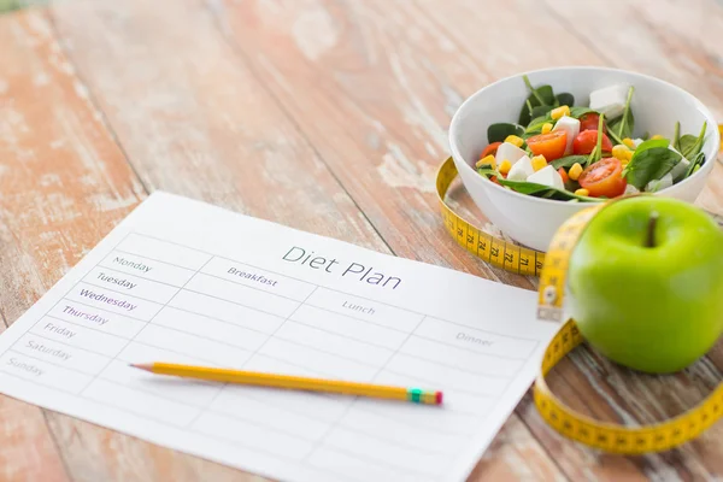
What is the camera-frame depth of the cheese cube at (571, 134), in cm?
112.1
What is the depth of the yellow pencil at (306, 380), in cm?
101.3
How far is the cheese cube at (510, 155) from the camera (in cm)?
111.4
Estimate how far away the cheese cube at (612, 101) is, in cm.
114.6
